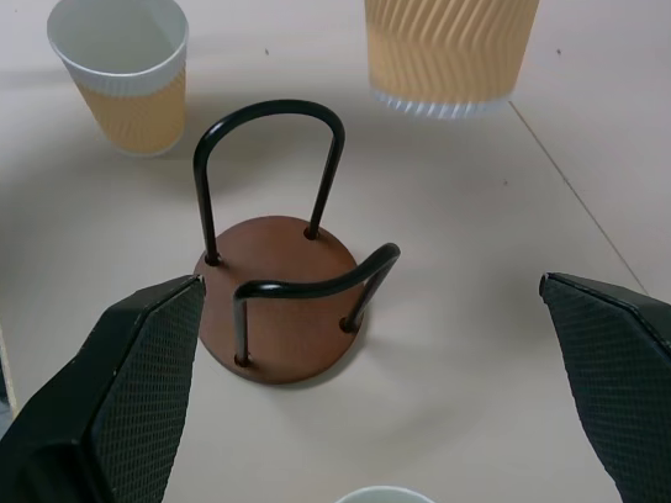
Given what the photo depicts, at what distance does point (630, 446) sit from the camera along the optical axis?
2.97 inches

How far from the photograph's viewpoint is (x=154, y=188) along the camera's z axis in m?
0.322

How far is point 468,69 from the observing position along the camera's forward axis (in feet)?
0.568

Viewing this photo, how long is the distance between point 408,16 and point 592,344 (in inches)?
4.96

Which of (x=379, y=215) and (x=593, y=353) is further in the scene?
(x=379, y=215)

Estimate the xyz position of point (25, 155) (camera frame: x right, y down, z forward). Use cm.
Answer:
(-20.9, -6.5, 31.9)

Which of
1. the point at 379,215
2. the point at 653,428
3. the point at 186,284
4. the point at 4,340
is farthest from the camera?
the point at 379,215

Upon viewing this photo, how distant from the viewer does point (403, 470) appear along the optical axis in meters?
0.276

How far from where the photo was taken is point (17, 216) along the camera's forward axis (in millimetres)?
301

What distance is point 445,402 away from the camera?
29.5 cm

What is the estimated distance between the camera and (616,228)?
375mm

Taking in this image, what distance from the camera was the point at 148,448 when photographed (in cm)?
7.1

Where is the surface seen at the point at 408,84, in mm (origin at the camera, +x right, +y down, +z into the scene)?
(28, -63, 183)

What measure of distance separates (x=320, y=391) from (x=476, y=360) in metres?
0.101

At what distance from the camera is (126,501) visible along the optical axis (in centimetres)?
6.4

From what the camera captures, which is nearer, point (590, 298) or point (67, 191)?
point (590, 298)

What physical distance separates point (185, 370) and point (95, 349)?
0.079 feet

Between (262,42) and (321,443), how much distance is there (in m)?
0.305

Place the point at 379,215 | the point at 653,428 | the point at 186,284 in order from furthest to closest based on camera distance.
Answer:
1. the point at 379,215
2. the point at 186,284
3. the point at 653,428

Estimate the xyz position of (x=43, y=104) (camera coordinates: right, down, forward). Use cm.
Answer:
(-20.8, -10.5, 33.7)

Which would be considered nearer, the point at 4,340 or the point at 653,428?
the point at 653,428

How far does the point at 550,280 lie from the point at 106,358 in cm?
8.4
